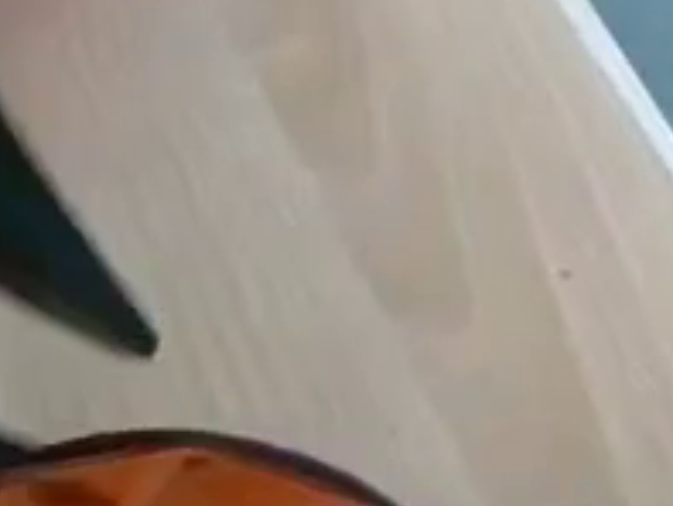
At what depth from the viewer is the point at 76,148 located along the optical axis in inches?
11.06

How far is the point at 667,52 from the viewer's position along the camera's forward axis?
147.4 cm

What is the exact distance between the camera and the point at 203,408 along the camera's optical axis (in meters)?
0.249

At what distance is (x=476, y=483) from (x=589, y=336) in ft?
0.144

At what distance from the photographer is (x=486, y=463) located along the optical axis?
0.240 meters

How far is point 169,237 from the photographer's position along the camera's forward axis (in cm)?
26.9

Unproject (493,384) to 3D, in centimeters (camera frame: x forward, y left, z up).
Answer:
(24.8, -3.6, -3.0)

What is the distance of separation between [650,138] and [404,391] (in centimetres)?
9.2

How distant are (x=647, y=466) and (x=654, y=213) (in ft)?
0.208

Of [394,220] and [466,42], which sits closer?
[394,220]

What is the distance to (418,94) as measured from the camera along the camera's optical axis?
28.4 cm

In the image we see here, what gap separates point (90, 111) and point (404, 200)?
0.267ft

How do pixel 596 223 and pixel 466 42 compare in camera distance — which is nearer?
pixel 596 223

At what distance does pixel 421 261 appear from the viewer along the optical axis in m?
0.263

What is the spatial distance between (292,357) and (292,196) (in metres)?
0.041

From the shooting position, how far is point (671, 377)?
24.7 cm

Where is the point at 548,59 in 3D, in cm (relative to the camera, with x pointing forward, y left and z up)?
(28.6, -5.5, 4.9)

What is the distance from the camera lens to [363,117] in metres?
0.281

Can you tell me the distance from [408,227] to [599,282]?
47 millimetres

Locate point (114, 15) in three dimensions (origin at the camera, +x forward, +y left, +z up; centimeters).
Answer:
(29.8, 5.6, 6.0)
